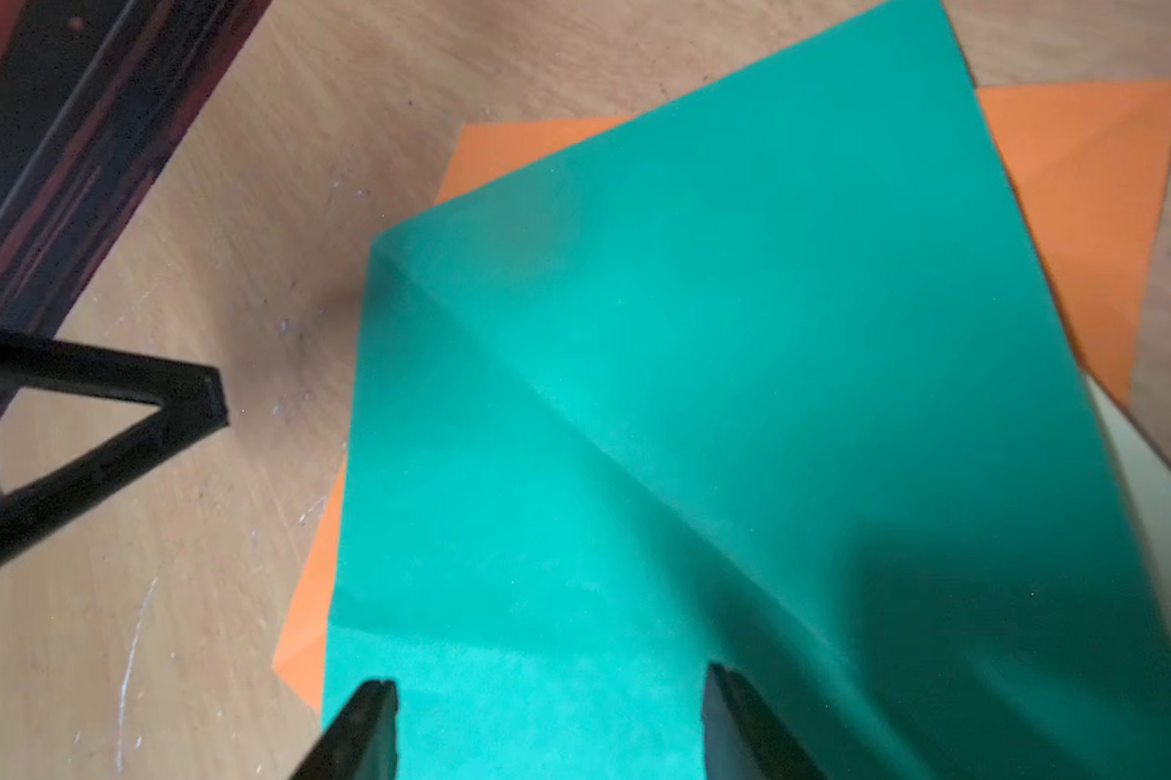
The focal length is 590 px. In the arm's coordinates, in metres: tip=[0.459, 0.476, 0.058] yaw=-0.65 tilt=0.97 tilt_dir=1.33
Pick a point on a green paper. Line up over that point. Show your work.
Green paper: pixel (727, 428)
Spot straight below the gripper: (638, 689)
Offset right in the picture ≈ 0.025 m
Offset up in the picture ≈ 0.051 m
Picture right, in the arm's axes = (cos(yaw), sin(yaw)) = (cos(-0.65), sin(-0.65)) = (0.796, -0.605)
Picture up, in the arm's axes = (-sin(yaw), cos(yaw)) = (0.605, 0.796)
Move = offset right × picture right + offset up × picture up = 0.025 × (0.796, -0.605) + 0.051 × (0.605, 0.796) = (0.051, 0.025) m
Goal = tip + move = (0.459, 0.476) + (0.051, 0.025) = (0.510, 0.501) m
Length of the move = √(0.051² + 0.025²) = 0.057 m
Lined up already (within 0.02 m)? 0.057 ≥ 0.02, so no
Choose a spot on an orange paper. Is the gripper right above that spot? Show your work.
Orange paper: pixel (1085, 142)
Spot straight below the gripper: (638, 689)
Offset right in the picture ≈ 0.101 m
Offset up in the picture ≈ 0.094 m
Picture right, in the arm's axes = (cos(yaw), sin(yaw)) = (cos(-0.65), sin(-0.65)) = (0.796, -0.605)
Picture up, in the arm's axes = (-sin(yaw), cos(yaw)) = (0.605, 0.796)
Move = offset right × picture right + offset up × picture up = 0.101 × (0.796, -0.605) + 0.094 × (0.605, 0.796) = (0.137, 0.014) m
Goal = tip + move = (0.459, 0.476) + (0.137, 0.014) = (0.596, 0.490) m
Length of the move = √(0.137² + 0.014²) = 0.138 m
Lined up (within 0.02 m)? 0.138 ≥ 0.02, so no
